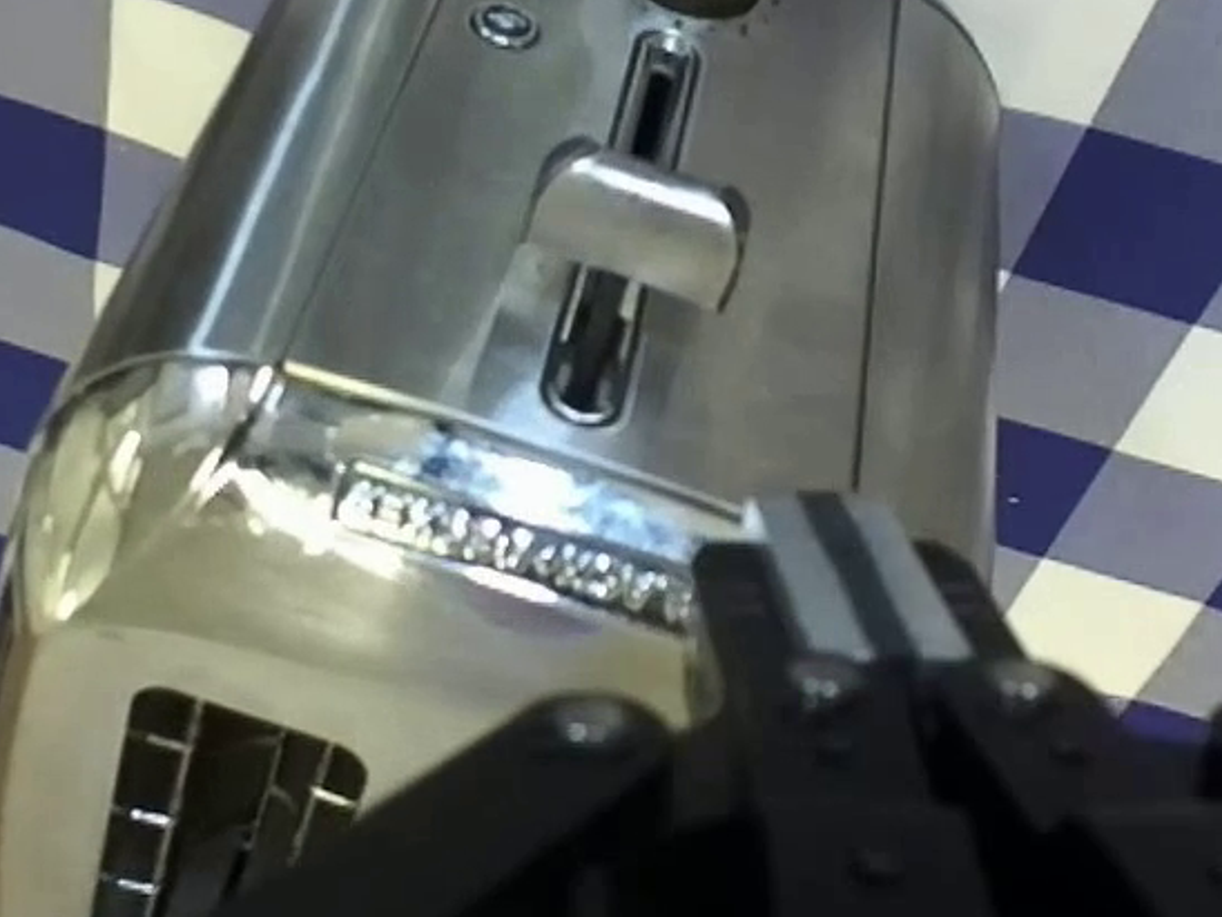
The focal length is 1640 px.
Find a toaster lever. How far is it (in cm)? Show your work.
Pixel: (643, 221)
Opposite edges: (540, 189), (741, 256)
Size in pixels = √((741 - 540)² + (256 - 189)²) = 212 px
True size ≈ 2.9 cm
Depth = focal length × true size / size in pixels = 1640 × 2.9 / 212 = 22.4 cm
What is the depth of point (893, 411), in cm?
25.0
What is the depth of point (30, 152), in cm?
42.8
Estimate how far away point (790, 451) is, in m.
0.23
